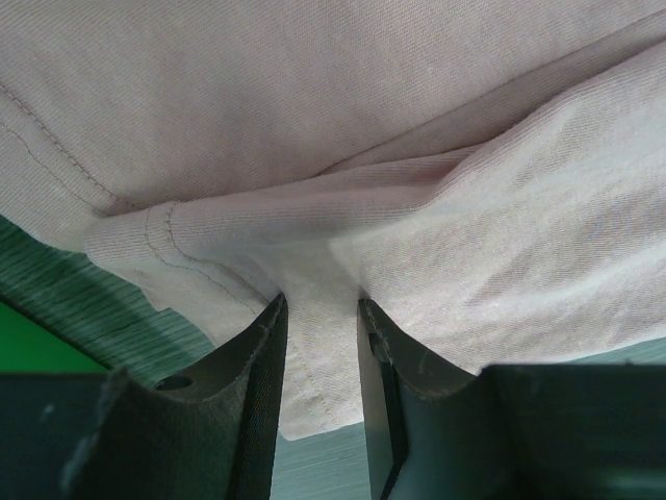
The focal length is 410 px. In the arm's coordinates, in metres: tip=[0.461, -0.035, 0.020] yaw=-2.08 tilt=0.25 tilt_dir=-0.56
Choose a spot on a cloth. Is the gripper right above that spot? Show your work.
Cloth: at (450, 161)
Where the gripper would land: (324, 302)
Offset right in the picture ≈ 0.034 m
Offset up in the picture ≈ 0.059 m
Picture right, in the arm's axes = (cos(yaw), sin(yaw)) = (cos(-2.08), sin(-2.08)) = (-0.487, -0.873)
Picture up, in the arm's axes = (-sin(yaw), cos(yaw)) = (0.873, -0.487)
Move = offset right × picture right + offset up × picture up = 0.034 × (-0.487, -0.873) + 0.059 × (0.873, -0.487) = (0.035, -0.058) m
New position = tip + move = (0.461, -0.035) + (0.035, -0.058) = (0.496, -0.093) m
Distance to move = √(0.035² + (-0.058)²) = 0.068 m
Lined up (within 0.02 m)? 0.068 ≥ 0.02, so no
